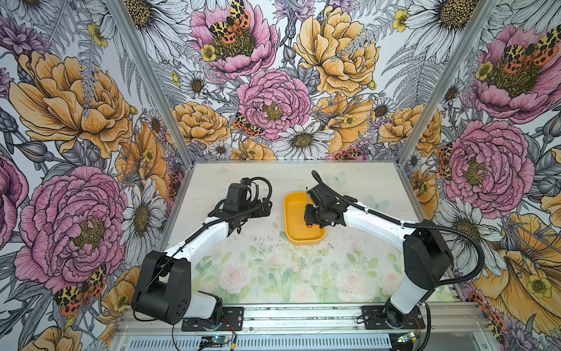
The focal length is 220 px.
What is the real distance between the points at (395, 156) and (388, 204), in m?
0.350
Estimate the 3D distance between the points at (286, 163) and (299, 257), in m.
0.561
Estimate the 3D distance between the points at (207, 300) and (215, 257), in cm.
29.1
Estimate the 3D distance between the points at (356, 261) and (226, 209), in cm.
55.3
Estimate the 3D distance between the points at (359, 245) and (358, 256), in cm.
4.8
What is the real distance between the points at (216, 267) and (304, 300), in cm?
35.9
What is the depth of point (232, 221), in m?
0.644
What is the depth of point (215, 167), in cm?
123.5
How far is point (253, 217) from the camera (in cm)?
80.2
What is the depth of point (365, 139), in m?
1.170
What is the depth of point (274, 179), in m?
1.155
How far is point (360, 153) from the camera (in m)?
1.249
